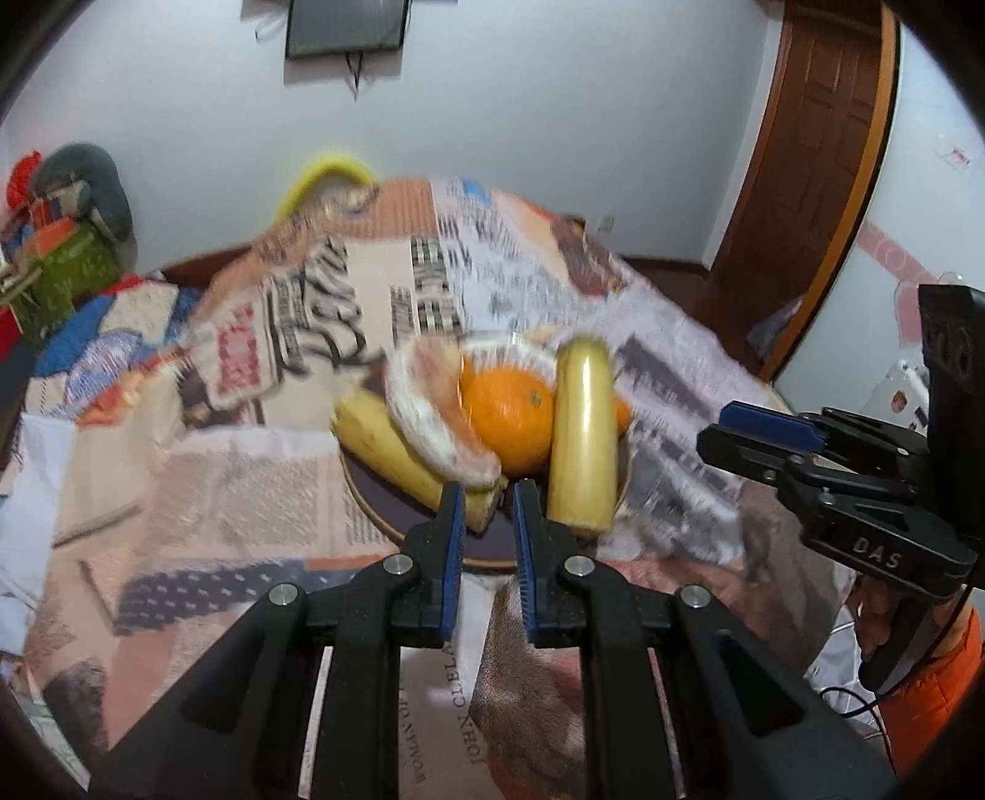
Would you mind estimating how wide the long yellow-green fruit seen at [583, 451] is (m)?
0.034 m
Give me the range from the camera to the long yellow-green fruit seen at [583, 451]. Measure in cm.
18.6 cm
